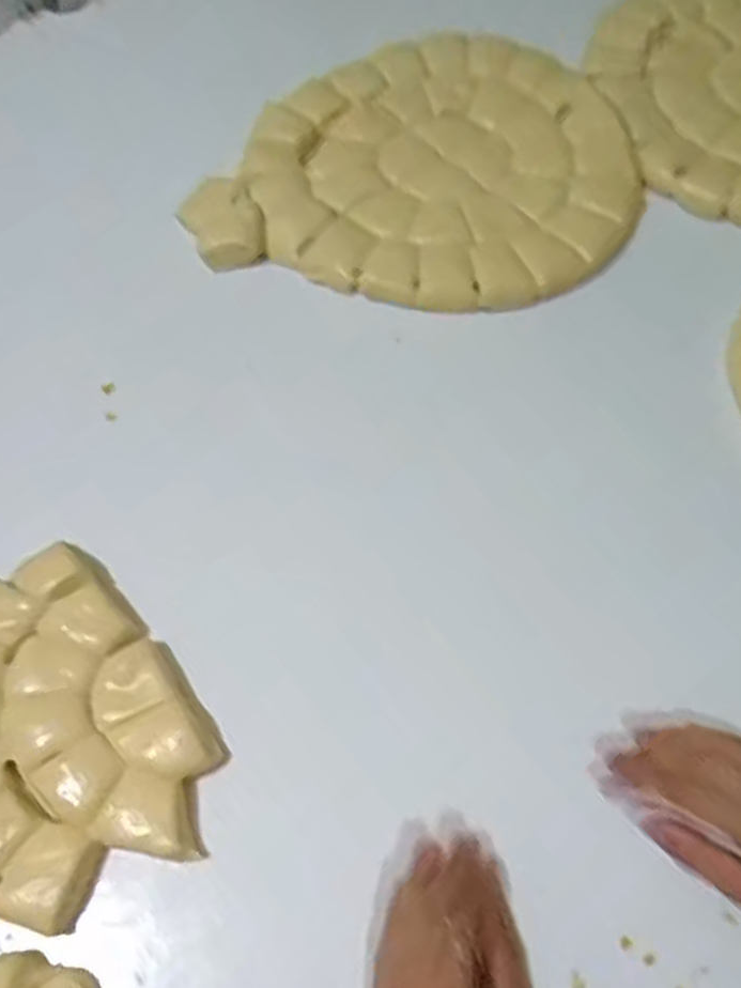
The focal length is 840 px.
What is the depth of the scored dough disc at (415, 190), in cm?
69.2
